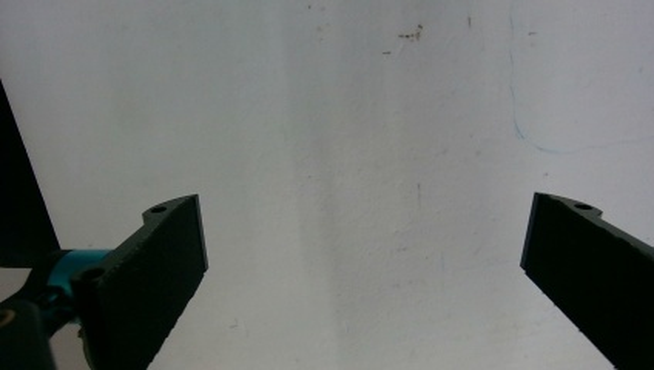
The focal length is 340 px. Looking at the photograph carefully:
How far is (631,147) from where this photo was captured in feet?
0.713

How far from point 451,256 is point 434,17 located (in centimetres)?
15.3

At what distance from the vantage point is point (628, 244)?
6.6 centimetres

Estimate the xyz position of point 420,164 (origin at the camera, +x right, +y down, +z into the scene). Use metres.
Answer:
(0.060, -0.013, 0.214)

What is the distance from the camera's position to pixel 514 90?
20.6cm

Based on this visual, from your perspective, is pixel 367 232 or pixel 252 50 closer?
pixel 252 50

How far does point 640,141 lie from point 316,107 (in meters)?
0.212

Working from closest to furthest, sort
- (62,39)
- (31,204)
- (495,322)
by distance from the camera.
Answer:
(62,39)
(31,204)
(495,322)

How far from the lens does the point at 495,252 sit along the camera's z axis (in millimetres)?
230

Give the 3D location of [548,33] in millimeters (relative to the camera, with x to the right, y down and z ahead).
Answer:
(133, -91, 199)

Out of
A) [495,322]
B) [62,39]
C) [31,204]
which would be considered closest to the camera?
[62,39]

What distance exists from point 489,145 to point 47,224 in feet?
0.944

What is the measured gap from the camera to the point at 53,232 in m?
0.215

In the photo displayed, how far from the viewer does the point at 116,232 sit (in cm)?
21.6

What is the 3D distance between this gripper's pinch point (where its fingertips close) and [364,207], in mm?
108

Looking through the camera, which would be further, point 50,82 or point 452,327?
point 452,327

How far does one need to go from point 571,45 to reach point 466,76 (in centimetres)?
6.6

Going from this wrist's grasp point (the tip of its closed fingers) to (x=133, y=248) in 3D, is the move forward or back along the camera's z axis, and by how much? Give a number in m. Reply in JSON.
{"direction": "back", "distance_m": 0.043}

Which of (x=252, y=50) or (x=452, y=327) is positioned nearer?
(x=252, y=50)

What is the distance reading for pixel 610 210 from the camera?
22.7 cm

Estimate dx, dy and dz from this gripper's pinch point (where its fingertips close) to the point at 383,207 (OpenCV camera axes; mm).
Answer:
(28, 8, 107)

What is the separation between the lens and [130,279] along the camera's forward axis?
0.218 ft

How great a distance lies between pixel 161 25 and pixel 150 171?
0.086 meters

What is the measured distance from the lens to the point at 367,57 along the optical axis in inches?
7.78

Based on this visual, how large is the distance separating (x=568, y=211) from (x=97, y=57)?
9.26 inches

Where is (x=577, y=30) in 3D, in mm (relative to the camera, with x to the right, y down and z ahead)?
(150, -93, 199)

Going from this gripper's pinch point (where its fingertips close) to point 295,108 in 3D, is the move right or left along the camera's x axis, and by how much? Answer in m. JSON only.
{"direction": "left", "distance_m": 0.028}
